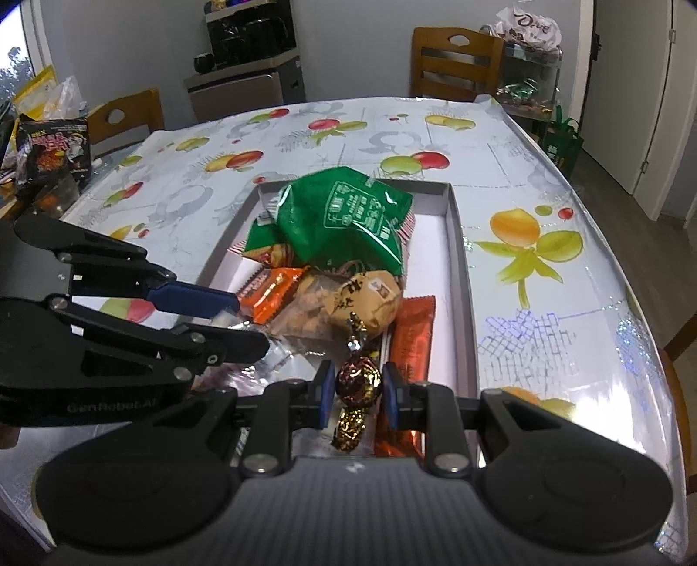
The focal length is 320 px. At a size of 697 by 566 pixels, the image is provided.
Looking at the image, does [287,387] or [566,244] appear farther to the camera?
[566,244]

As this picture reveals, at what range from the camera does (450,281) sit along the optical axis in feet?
0.824

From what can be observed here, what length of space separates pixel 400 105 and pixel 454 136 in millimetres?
189

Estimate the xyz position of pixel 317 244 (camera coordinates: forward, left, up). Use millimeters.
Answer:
(225, 26, 32)

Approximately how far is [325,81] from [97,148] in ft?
3.462

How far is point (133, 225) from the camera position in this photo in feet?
1.251

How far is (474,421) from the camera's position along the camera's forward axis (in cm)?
8.8

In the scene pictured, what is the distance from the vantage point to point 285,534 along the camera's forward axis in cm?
3.7

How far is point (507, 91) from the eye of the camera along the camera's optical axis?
1063 mm

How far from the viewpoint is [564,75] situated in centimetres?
104.2

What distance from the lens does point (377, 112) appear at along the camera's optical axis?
547 millimetres

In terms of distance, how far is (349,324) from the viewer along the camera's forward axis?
17.0 centimetres

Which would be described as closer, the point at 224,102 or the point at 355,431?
the point at 355,431

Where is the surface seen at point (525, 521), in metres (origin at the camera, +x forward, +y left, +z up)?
(0.036, -0.027, -0.037)

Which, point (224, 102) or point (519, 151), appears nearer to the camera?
point (519, 151)

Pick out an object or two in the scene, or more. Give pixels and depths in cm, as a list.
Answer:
- brown-and-gold foil-wrapped candy (357, 383): 13.8 cm
- green snack bag (349, 222): 21.1 cm
- red-orange bar (414, 344): 20.2 cm
- tan nut packet (370, 301): 17.6 cm
- orange packet (270, 292): 22.1 cm
- shallow white box (458, 244): 24.2 cm

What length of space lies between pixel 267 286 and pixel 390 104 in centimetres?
52.6

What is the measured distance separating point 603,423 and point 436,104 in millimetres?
624
